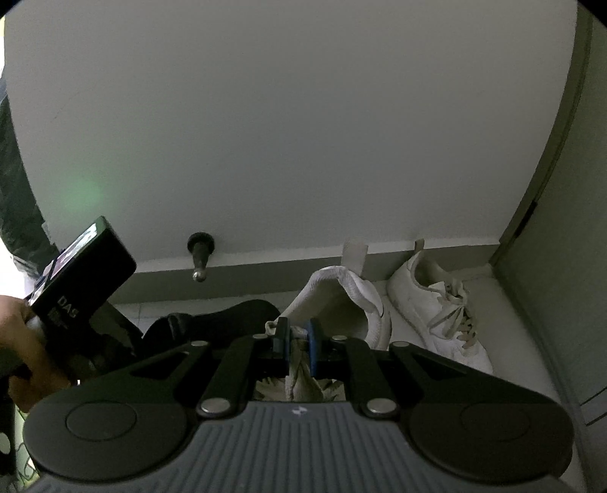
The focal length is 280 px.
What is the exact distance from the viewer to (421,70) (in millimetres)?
280

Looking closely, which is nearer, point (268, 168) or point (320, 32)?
point (320, 32)

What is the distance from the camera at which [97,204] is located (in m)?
0.307

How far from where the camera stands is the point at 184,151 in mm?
300

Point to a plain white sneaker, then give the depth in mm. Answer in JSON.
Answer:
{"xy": [436, 311], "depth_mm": 392}

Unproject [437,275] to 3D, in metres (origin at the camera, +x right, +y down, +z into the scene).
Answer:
(0.228, 0.032, 0.458)

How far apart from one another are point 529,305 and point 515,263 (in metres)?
0.107

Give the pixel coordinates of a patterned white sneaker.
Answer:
[342, 303]

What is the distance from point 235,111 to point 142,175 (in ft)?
0.467

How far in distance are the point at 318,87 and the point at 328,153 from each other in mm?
90

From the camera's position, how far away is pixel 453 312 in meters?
0.375

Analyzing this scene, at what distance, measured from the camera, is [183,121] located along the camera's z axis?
10.79 inches

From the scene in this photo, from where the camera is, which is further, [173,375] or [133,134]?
[133,134]

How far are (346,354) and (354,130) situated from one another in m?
0.315

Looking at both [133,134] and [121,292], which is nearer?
[133,134]

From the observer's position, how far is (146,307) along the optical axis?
0.425 metres

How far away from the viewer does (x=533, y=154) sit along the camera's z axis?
1.281ft

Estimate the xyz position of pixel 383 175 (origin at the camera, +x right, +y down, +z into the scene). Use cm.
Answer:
(11.0, -11.8, 38.6)

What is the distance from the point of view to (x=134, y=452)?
0.119 feet
